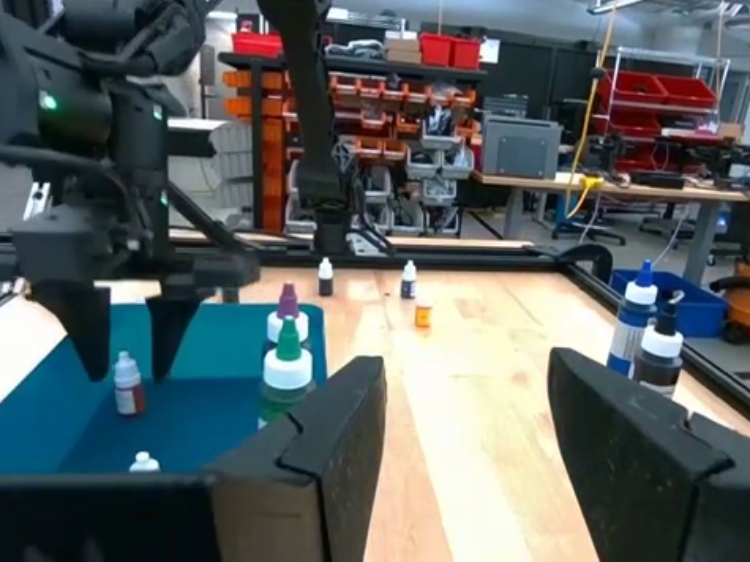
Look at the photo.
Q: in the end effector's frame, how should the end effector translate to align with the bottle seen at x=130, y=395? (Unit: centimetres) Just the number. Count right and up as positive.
-22.8, -16.0
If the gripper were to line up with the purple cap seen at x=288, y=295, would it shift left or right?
left
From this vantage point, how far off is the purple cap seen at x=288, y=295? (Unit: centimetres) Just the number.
33.9
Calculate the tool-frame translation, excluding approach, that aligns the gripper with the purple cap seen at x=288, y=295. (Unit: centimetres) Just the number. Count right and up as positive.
-9.7, -7.3
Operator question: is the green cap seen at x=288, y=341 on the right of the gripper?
no
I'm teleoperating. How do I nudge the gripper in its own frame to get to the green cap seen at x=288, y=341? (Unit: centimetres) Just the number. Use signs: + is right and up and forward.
-8.6, -8.2, 16.9
